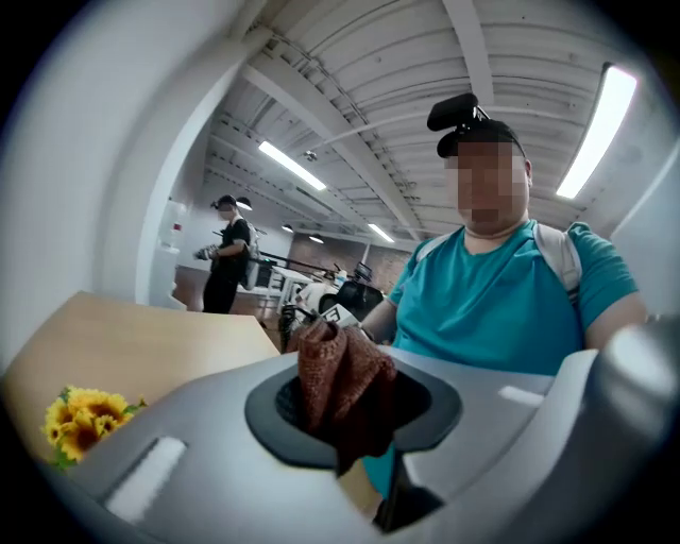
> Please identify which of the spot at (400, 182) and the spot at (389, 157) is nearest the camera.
The spot at (389, 157)
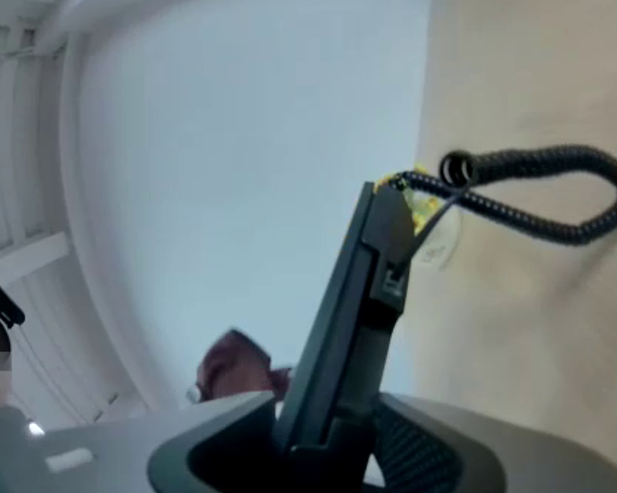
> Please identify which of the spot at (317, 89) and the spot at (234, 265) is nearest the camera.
The spot at (317, 89)
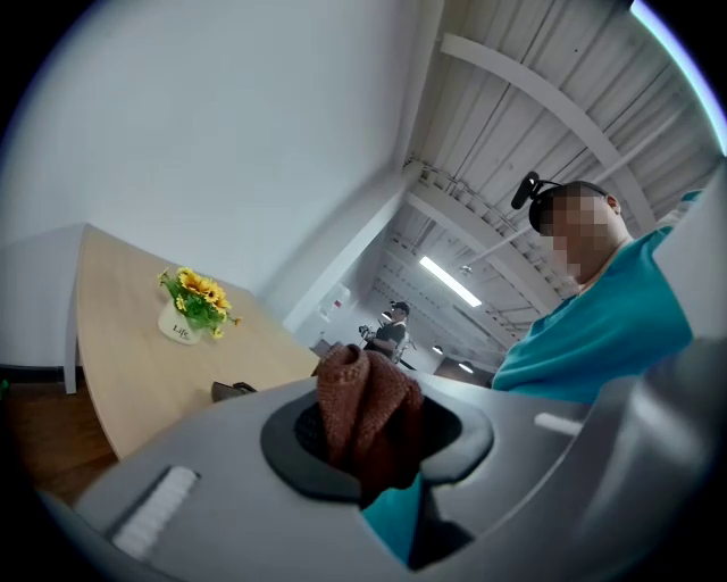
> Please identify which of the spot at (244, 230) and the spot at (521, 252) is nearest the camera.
The spot at (244, 230)
